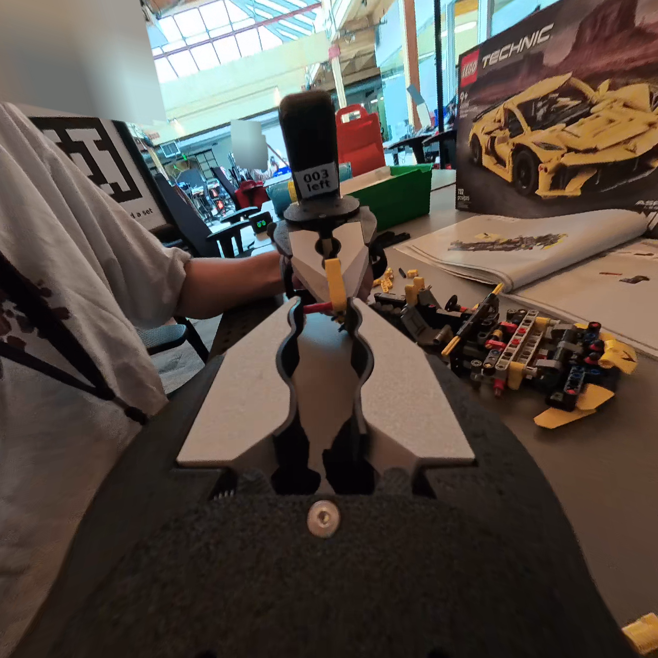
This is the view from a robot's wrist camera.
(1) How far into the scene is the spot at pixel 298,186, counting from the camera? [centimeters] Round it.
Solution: Around 27 cm.
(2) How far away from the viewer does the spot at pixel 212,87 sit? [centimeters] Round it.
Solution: It's roughly 499 cm from the lens.
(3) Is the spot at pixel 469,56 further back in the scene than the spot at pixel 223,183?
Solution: No.
